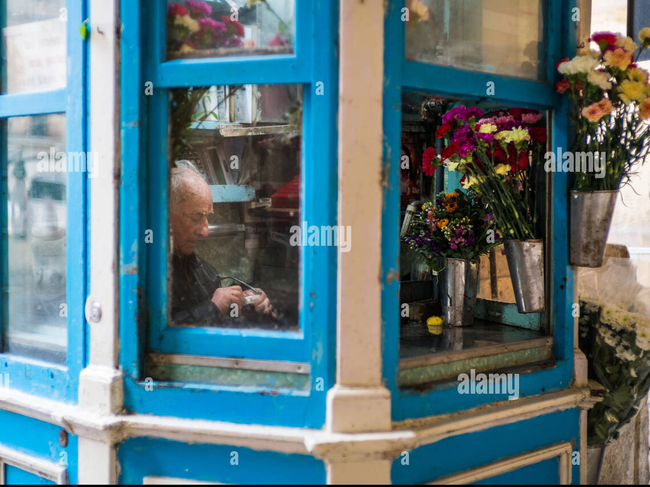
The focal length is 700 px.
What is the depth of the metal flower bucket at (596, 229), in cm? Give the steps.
Opposite edges: (594, 190), (593, 267)
Real size ≈ 28.9 cm
Size in pixels = √((594 - 593)² + (267 - 190)²) = 77 px
Distance from the camera = focal length · real size / size in pixels = 700 · 28.9 / 77 = 262.7 cm
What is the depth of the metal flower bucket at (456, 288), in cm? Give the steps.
Opposite edges: (458, 258), (457, 326)
Real size ≈ 30.5 cm
Size in pixels = √((458 - 457)² + (326 - 258)²) = 68 px
Distance from the camera = focal length · real size / size in pixels = 700 · 30.5 / 68 = 314.0 cm
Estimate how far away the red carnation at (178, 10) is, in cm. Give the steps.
Opposite edges: (167, 10), (188, 10)
Real size ≈ 6.8 cm
Size in pixels = 188 - 167 = 21 px
Distance from the camera = focal length · real size / size in pixels = 700 · 6.8 / 21 = 226.7 cm
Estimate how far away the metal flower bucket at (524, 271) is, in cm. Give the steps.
Opposite edges: (523, 240), (525, 313)
Real size ≈ 28.4 cm
Size in pixels = √((525 - 523)² + (313 - 240)²) = 73 px
Distance from the camera = focal length · real size / size in pixels = 700 · 28.4 / 73 = 272.3 cm
